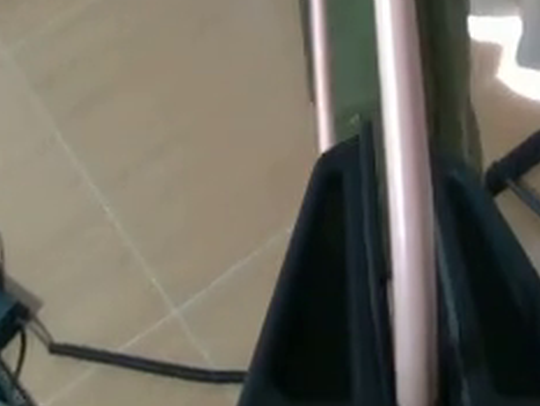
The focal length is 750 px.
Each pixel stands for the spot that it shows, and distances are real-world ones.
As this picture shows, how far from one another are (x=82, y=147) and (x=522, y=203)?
838 mm

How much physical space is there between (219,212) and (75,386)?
0.371 m

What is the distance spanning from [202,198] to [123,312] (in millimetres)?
237

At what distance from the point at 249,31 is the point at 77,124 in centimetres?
38.6

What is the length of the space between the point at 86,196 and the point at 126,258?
167 millimetres

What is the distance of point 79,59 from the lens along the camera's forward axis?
1.610m

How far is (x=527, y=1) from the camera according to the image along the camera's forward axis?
110.9cm

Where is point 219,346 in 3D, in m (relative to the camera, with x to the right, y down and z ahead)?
(-0.078, 0.230, 1.222)

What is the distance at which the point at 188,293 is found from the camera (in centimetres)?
128.3

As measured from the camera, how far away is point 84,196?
1444mm

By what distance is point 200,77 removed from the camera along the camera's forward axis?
1.484 m

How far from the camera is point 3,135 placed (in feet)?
5.167

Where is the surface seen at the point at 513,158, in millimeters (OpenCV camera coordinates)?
(399, -72, 1201)

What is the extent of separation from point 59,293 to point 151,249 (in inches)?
7.16

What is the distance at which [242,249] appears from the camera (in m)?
1.288

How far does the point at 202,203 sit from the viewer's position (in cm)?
135.4

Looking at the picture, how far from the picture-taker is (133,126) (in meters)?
1.483

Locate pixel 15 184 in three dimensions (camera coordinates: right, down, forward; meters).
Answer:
(-0.488, -0.036, 1.507)
